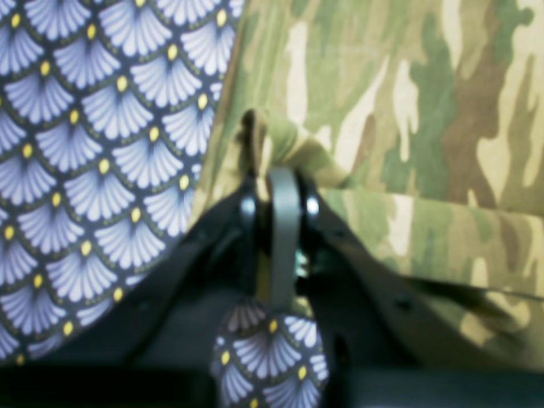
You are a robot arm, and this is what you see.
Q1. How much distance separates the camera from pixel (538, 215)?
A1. approx. 15.2 centimeters

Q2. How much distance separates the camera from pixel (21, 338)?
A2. approx. 15.2 centimeters

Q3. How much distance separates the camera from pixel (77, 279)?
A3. approx. 15.2 centimeters

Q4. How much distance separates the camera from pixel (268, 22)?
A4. approx. 15.2 centimeters

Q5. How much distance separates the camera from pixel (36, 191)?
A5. approx. 15.2 centimeters

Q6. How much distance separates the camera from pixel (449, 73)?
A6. approx. 15.2 centimeters

